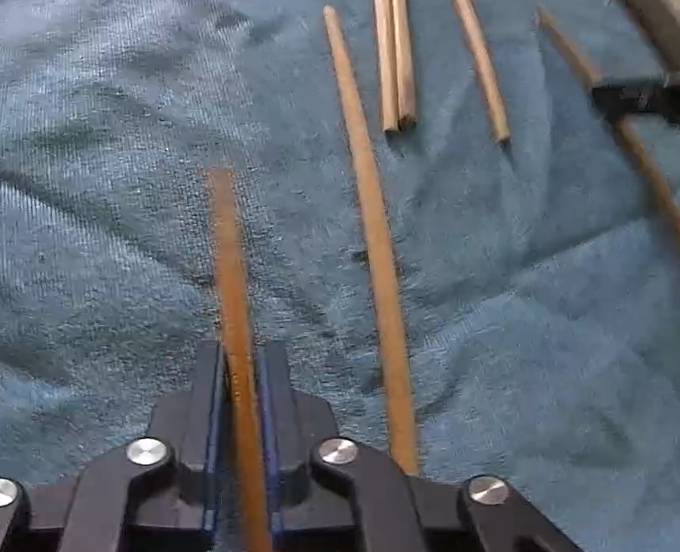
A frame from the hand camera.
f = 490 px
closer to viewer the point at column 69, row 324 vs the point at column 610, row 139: point at column 69, row 324
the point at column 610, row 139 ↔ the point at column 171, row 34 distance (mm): 210
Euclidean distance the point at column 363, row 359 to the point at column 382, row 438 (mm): 24
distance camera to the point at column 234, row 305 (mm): 133
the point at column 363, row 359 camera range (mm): 140
